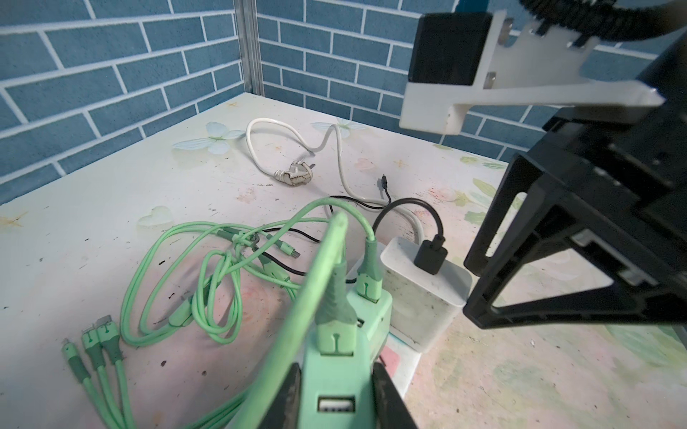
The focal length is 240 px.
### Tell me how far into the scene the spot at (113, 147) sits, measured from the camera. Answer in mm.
375mm

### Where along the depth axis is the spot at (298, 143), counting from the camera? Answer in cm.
42.5cm

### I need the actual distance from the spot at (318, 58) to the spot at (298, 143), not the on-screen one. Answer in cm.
24.3cm

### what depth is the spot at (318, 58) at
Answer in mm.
533mm

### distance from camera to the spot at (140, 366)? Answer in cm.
17.7cm

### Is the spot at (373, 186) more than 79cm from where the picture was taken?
no

